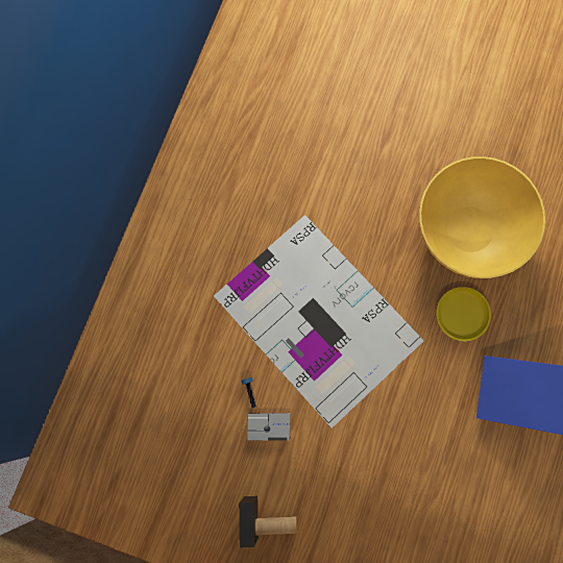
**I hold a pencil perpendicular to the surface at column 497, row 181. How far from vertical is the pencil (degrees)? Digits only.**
60

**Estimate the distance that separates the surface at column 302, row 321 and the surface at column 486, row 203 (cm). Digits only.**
38

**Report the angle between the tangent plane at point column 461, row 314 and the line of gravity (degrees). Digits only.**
90

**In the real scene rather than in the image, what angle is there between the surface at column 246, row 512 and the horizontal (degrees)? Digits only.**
0

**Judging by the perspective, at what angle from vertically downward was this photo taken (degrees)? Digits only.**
11

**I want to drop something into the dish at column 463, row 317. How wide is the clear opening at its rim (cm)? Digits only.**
8

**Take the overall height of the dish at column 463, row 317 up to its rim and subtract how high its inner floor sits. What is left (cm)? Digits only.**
1

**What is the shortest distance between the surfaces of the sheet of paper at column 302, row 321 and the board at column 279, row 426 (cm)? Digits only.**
3

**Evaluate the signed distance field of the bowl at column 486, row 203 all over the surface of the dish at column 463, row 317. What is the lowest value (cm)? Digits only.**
3

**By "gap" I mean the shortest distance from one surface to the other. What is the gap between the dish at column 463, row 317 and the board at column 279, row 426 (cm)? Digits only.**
28

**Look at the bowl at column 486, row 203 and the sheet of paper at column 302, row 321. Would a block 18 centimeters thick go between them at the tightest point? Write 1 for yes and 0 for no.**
0

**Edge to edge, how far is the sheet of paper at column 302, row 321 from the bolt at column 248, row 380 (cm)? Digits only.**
4

